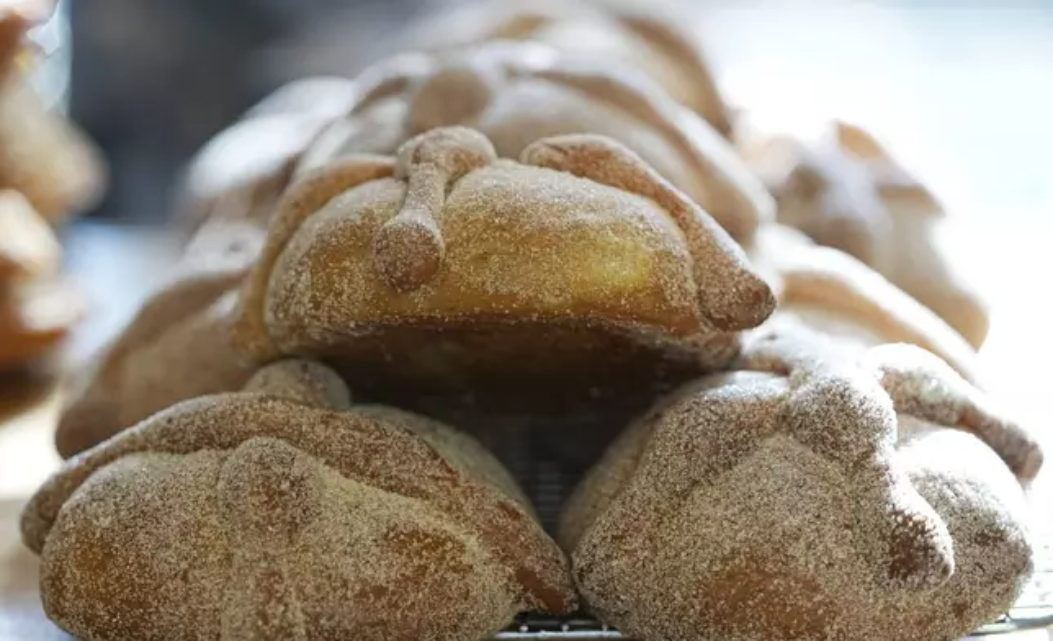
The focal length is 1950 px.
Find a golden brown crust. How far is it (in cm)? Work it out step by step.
Position in the image: (483, 275)
Endpoints: (257, 265), (767, 290)
Span in pixels = sqrt((767 - 257)^2 + (290 - 265)^2) = 511 px
Real span ≈ 12.5 cm
Depth = focal length * real span / span in pixels = 1950 * 12.5 / 511 = 47.7 cm
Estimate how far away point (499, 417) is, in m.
0.57
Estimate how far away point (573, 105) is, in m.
0.55
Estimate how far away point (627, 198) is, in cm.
48.3
